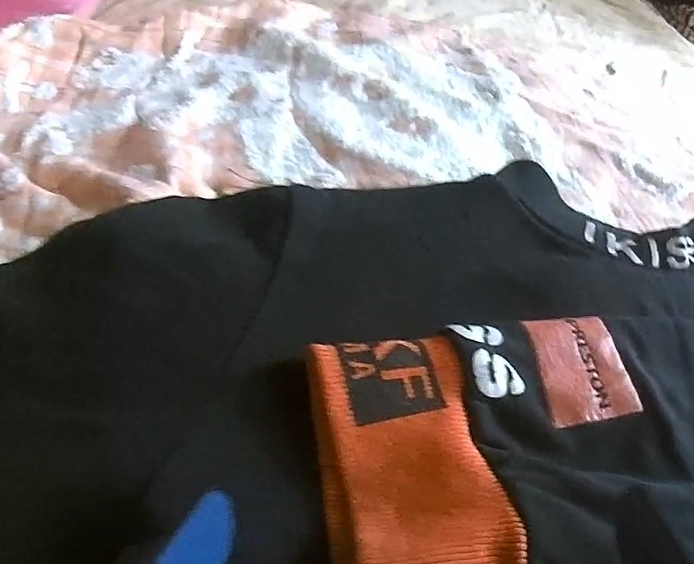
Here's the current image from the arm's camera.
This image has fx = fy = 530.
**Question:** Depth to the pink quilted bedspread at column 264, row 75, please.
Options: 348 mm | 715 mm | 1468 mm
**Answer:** 348 mm

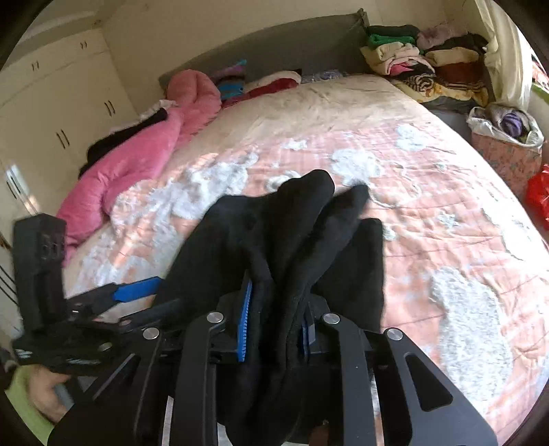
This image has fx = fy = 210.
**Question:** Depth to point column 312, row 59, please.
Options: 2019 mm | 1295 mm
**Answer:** 1295 mm

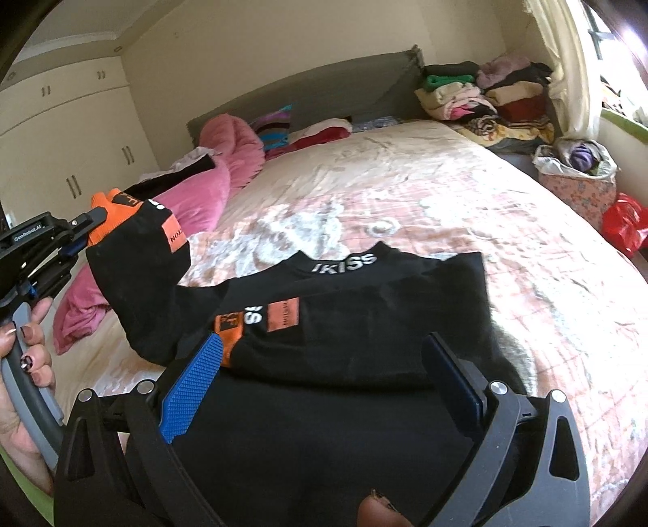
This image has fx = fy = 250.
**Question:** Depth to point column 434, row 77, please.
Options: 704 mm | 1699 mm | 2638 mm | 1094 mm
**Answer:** 1094 mm

